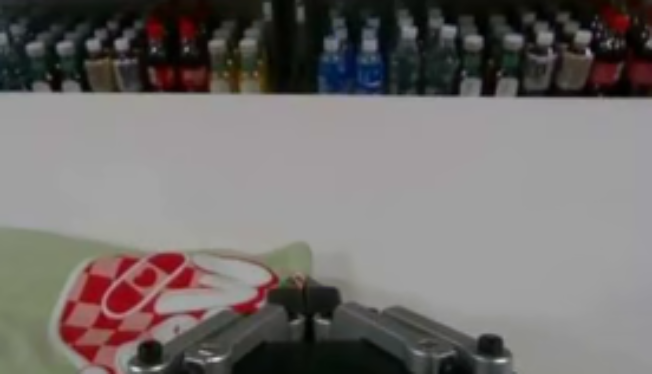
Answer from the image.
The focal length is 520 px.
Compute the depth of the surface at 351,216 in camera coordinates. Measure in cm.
Roughly 29.4 cm
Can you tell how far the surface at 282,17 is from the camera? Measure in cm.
Roughly 100.2 cm
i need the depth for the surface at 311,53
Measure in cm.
Roughly 108.6 cm
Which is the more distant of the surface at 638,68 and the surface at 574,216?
The surface at 638,68
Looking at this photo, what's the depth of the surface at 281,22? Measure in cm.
Roughly 100.3 cm
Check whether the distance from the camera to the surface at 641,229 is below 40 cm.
Yes
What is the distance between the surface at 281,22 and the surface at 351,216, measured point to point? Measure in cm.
Roughly 79.1 cm
